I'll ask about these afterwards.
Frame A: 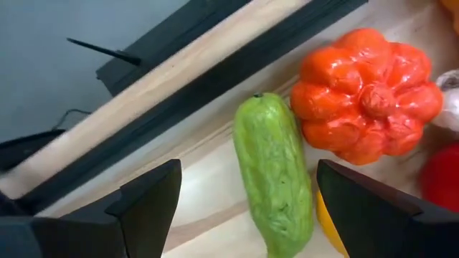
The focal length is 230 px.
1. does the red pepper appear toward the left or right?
right
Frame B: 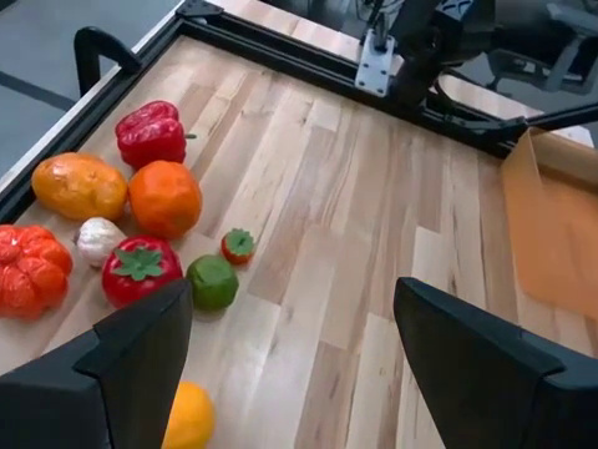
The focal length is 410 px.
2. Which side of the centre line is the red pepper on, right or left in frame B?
left
